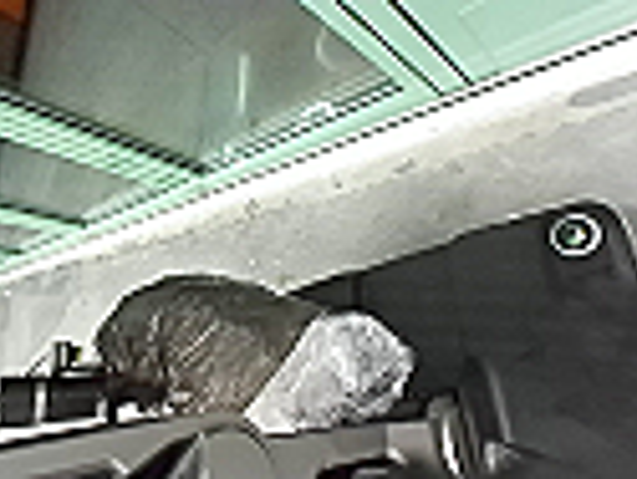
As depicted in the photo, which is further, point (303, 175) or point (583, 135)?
point (303, 175)

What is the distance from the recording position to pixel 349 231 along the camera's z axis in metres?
1.181

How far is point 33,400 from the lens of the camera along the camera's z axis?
0.526 meters

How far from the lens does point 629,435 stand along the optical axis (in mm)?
504

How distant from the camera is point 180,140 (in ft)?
4.442

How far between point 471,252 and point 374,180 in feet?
1.746

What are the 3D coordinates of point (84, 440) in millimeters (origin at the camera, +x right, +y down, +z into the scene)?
(-137, 118, 259)

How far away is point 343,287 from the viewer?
33.86 inches

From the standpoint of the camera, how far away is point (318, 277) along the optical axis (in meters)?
1.211

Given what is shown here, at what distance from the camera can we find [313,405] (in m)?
0.499

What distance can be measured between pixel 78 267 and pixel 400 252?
6.253 feet

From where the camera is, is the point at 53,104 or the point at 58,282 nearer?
the point at 53,104

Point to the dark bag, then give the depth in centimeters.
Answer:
[206,338], 57.7 centimeters

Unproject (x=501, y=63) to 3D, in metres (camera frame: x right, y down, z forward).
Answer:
(0.360, -0.349, 0.940)

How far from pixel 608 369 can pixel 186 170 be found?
1.261 meters

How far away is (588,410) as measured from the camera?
532 millimetres

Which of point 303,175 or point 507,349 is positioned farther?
point 303,175

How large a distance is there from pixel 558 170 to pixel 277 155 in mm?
755
